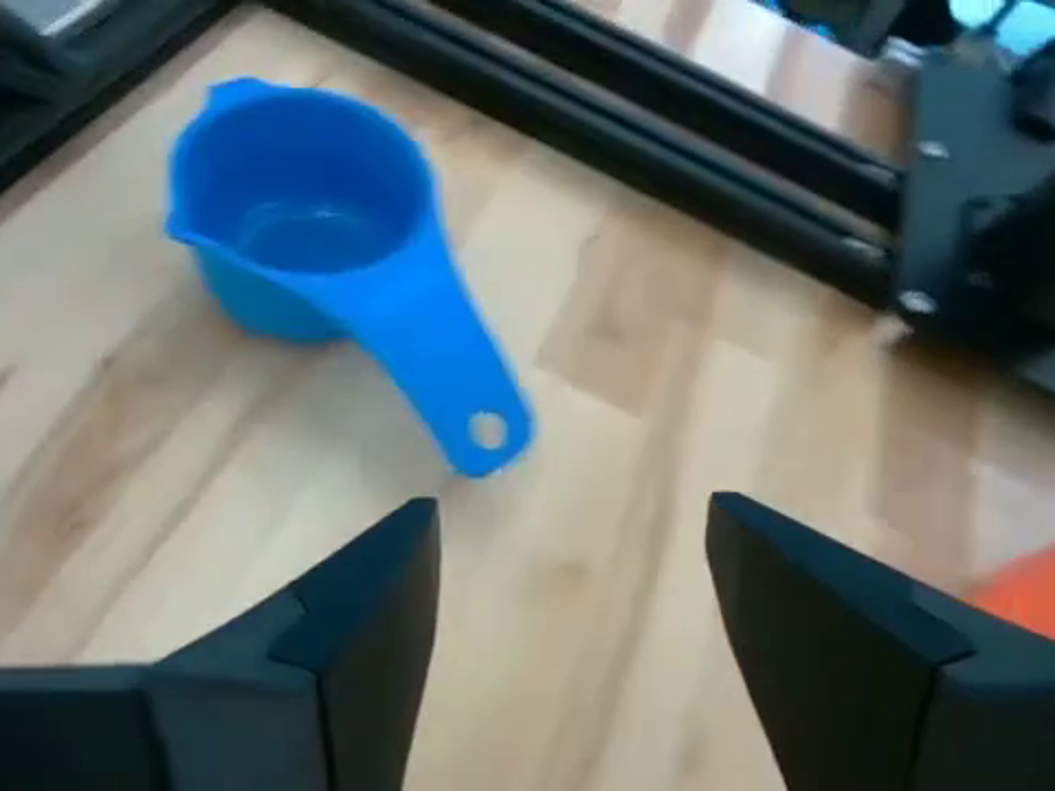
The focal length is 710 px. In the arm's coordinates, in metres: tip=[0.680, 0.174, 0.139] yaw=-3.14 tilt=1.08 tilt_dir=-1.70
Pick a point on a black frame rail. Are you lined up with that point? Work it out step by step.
Black frame rail: at (680, 152)
Where the gripper would land, going straight down: (448, 736)
Offset right in the image ≈ 0.079 m
Offset up in the image ≈ 0.231 m
Image right, in the arm's axes = (cos(yaw), sin(yaw)) = (cos(-3.14), sin(-3.14)) = (-1.000, -0.002)
Image up, in the arm's axes = (-sin(yaw), cos(yaw)) = (0.002, -1.000)
Move = offset right * image right + offset up * image up = 0.079 * (-1.000, -0.002) + 0.231 * (0.002, -1.000) = (-0.079, -0.231) m
Target = tip + move = (0.680, 0.174) + (-0.079, -0.231) = (0.601, -0.057) m
Length of the move = sqrt((-0.079)^2 + (-0.231)^2) = 0.244 m
Lined up (within 0.02 m)? 0.244 >= 0.02, so no
